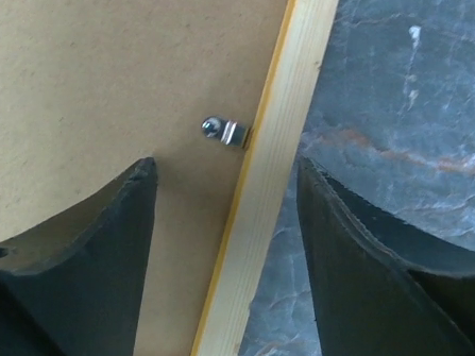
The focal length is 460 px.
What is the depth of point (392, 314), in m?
0.064
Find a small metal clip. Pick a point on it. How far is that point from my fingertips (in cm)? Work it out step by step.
Where the fingertips would meet: pixel (225, 167), depth ≈ 14.9 cm
Small metal clip: pixel (220, 129), depth ≈ 16.4 cm
Ahead = object depth − fingertip depth = 16.4 − 14.9 = 1.5 cm
Right of the fingertips ≈ -0.2 cm
Down from the fingertips ≈ -1.2 cm
Distance = √(ahead² + right² + down²) = √(1.5² + (-0.2)² + (-1.2)²) = 1.9 cm
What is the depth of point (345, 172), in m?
0.180
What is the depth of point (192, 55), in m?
0.161
